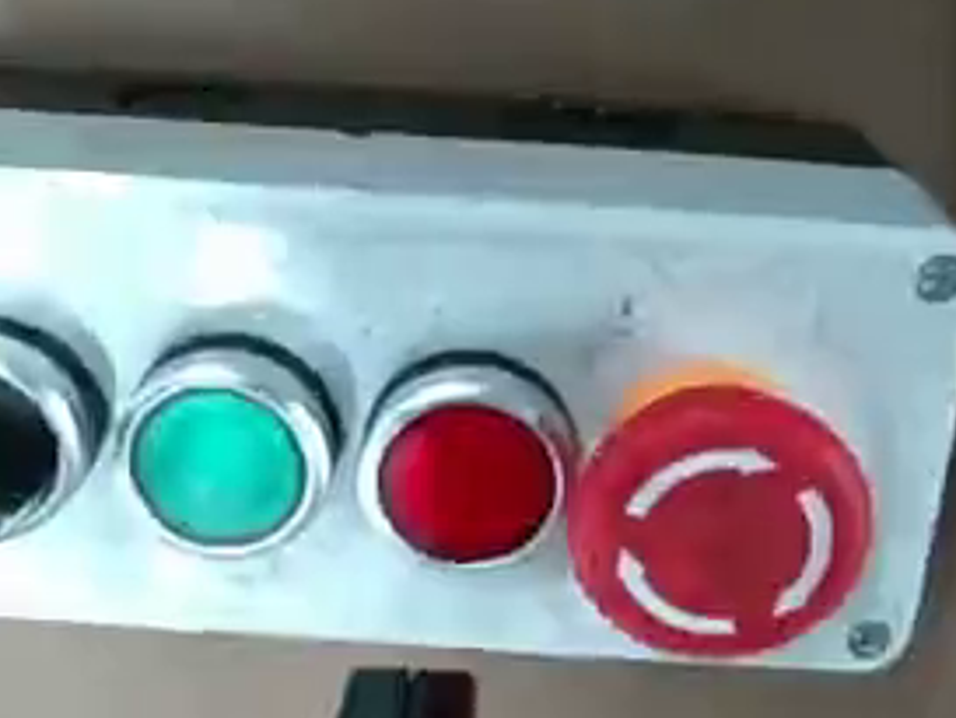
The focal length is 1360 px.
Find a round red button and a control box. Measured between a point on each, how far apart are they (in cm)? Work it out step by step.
Round red button: pixel (719, 513), depth ≈ 17.1 cm
Control box: pixel (558, 380), depth ≈ 18.8 cm
Gap in the image plane ≈ 2.5 cm
Depth gap = 18.8 - 17.1 = 1.7 cm
Straight-line distance = sqrt(gap in the image plane^2 + depth gap^2) = sqrt(2.5^2 + 1.7^2) = 3.0 cm
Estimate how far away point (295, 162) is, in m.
0.192
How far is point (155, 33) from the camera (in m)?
0.239
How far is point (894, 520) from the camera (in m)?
0.194
